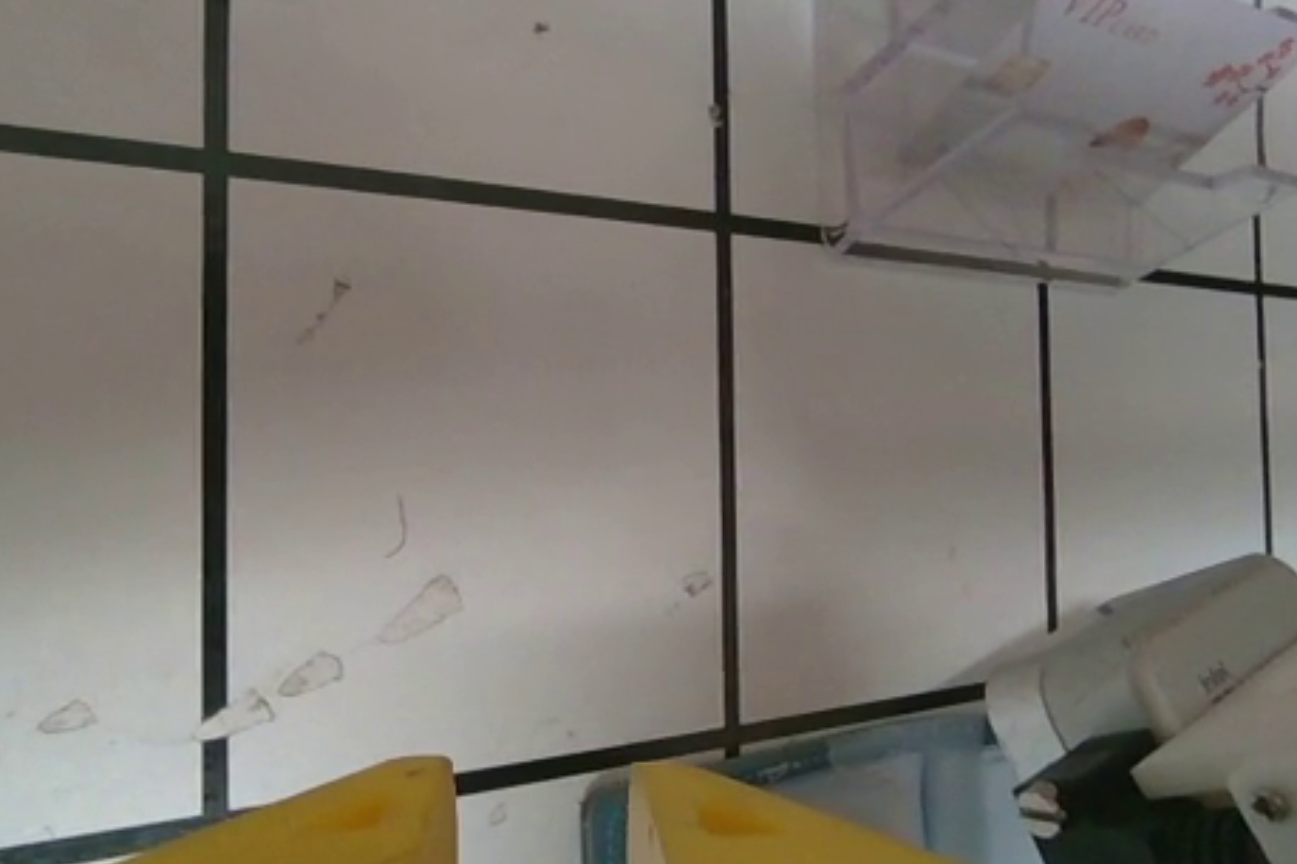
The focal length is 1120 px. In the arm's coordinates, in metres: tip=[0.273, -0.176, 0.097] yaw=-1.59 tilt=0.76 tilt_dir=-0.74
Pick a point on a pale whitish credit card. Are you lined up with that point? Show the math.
Pale whitish credit card: at (1134, 58)
Where the gripper would land if it went straight down: (229, 672)
Offset right in the image ≈ 0.171 m
Offset up in the image ≈ 0.116 m
Image right, in the arm's axes = (cos(yaw), sin(yaw)) = (cos(-1.59), sin(-1.59)) = (-0.019, -1.000)
Image up, in the arm's axes = (-sin(yaw), cos(yaw)) = (1.000, -0.019)
Move = offset right × image right + offset up × image up = 0.171 × (-0.019, -1.000) + 0.116 × (1.000, -0.019) = (0.113, -0.173) m
Target = tip + move = (0.273, -0.176) + (0.113, -0.173) = (0.386, -0.349) m
Length of the move = √(0.113² + (-0.173)²) = 0.207 m
Lined up (within 0.02 m)? 0.207 ≥ 0.02, so no
